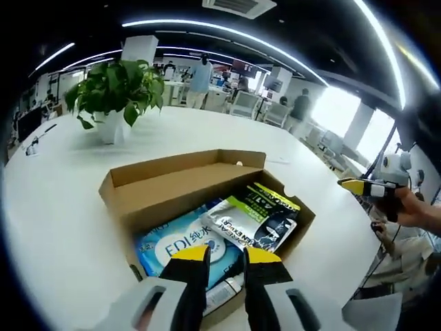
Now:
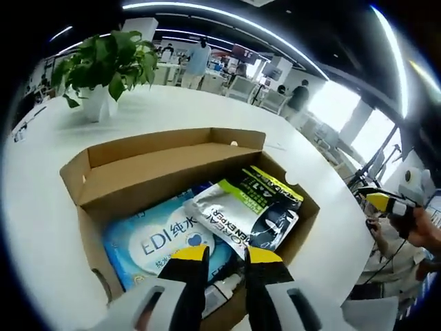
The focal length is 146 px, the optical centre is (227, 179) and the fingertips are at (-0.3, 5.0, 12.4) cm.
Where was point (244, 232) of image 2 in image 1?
[248, 237]
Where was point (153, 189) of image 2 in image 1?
[175, 205]
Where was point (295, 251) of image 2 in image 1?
[292, 250]
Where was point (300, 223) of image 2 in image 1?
[298, 229]
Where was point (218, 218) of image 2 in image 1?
[227, 227]
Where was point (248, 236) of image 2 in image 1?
[252, 240]
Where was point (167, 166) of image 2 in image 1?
[184, 186]
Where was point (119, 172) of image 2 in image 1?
[144, 191]
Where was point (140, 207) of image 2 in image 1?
[163, 220]
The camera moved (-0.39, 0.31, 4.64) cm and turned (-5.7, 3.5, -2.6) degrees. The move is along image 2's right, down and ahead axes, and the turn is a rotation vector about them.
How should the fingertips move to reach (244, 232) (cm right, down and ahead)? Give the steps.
Same point in image 1: (248, 237)
Lens distortion: too large to triangulate
Depth ≈ 15.9 cm
Right of the camera ≈ 2.0 cm
Down from the camera ≈ 6.1 cm
From the fingertips = (right, down, depth) - fingertips = (2.0, 6.1, 15.9) - (-0.3, 5.0, 12.4) = (2.3, 1.1, 3.5) cm
Between the fingers? no
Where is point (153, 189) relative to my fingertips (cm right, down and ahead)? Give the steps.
Same point in image 1: (175, 205)
Lens distortion: too large to triangulate
Depth ≈ 14.9 cm
Right of the camera ≈ -8.3 cm
Down from the camera ≈ 1.2 cm
From the fingertips = (right, down, depth) - fingertips = (-8.3, 1.2, 14.9) - (-0.3, 5.0, 12.4) = (-8.0, -3.8, 2.5) cm
Between the fingers? no
